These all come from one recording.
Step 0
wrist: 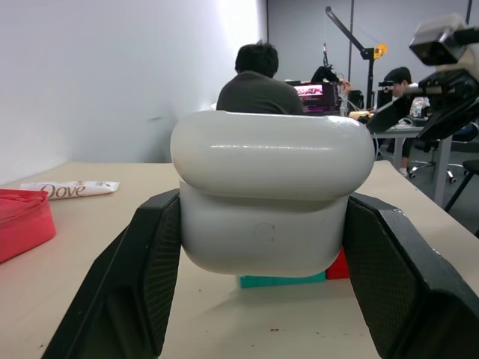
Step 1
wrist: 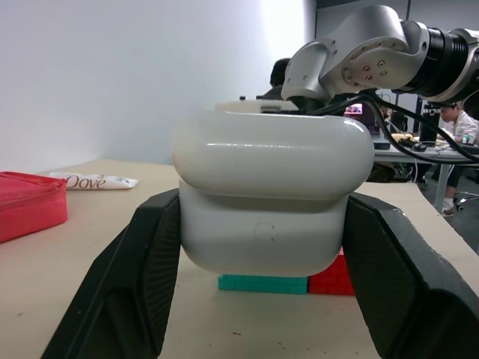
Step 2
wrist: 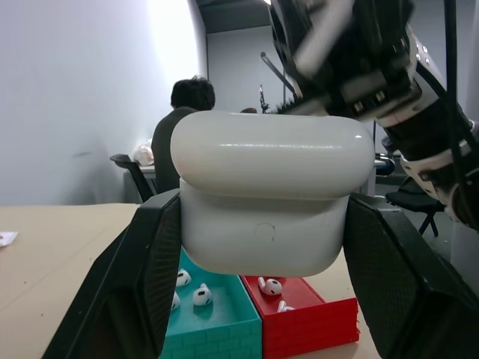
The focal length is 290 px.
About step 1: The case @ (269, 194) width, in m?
I'd put it at 0.050 meters.
